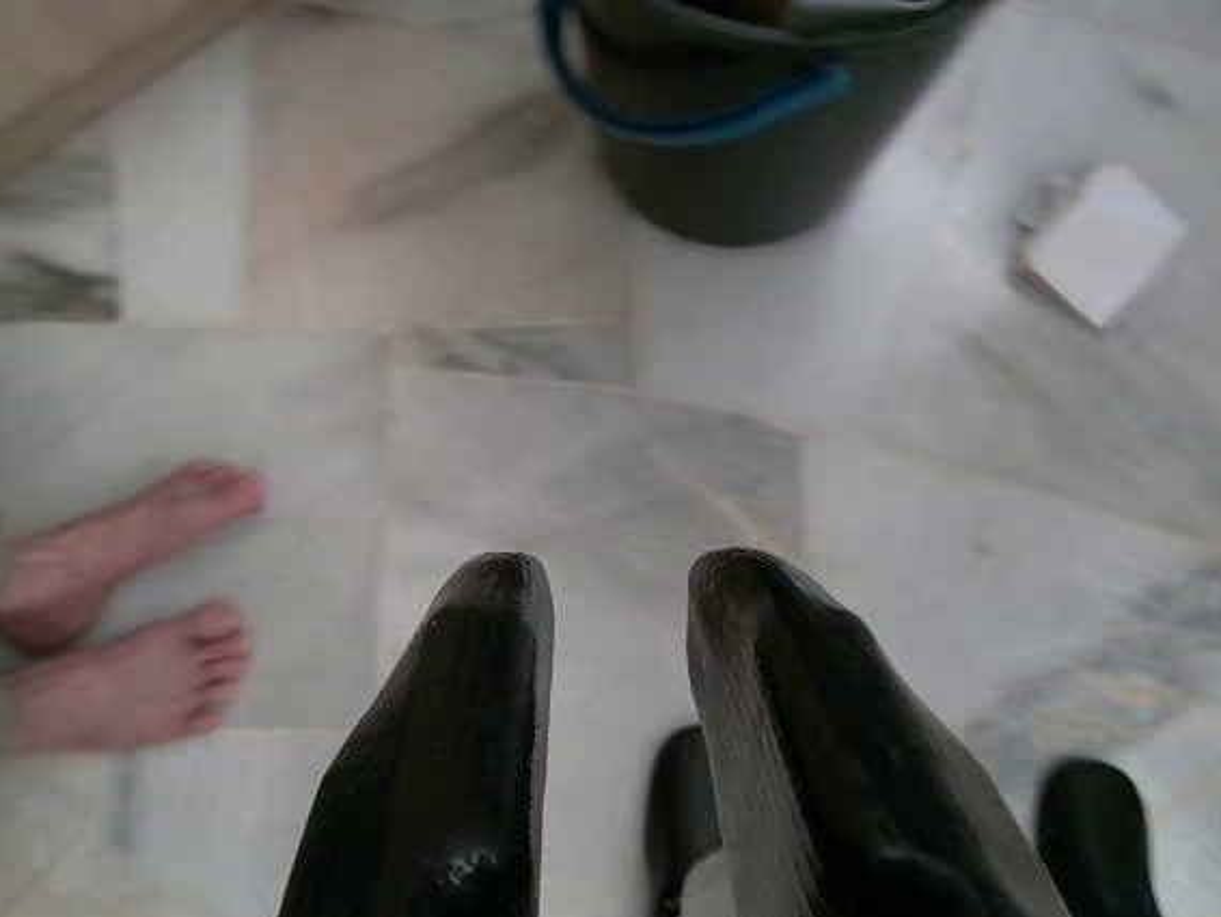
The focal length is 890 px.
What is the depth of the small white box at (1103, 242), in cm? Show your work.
Physical span ~ 11.1 cm
Endpoints: (1054, 295), (1150, 193)
Span in pixels = sqrt((1150 - 1054)**2 + (295 - 193)**2) = 140 px
Distance = focal length * physical span / span in pixels = 890 * 11.1 / 140 = 70.6 cm
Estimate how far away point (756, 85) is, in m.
0.443
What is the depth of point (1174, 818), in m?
0.629
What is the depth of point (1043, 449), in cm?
66.9
